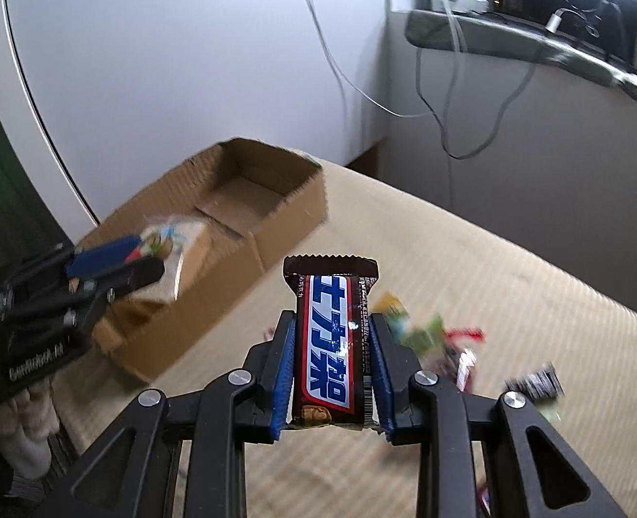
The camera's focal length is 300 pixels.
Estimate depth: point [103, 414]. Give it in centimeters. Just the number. 19.1
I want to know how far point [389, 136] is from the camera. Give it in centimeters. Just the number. 66.9
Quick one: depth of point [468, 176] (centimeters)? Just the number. 58.1
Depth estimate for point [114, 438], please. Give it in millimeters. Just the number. 49
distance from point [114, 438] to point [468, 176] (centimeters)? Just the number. 68.9
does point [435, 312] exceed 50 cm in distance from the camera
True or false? False.
